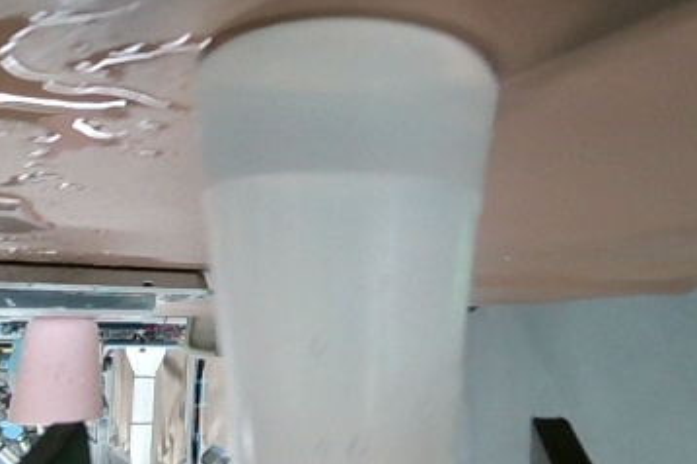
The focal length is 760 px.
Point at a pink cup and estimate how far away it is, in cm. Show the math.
Location: (55, 373)
Edges: (16, 371), (100, 371)
Apparent size = 100 - 16 = 84 px
Real size ~ 6.6 cm
Distance from the camera = focal length * real size / apparent size = 760 * 6.6 / 84 = 59.7 cm
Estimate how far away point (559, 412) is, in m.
1.859
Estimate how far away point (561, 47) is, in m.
0.165
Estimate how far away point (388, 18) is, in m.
0.150
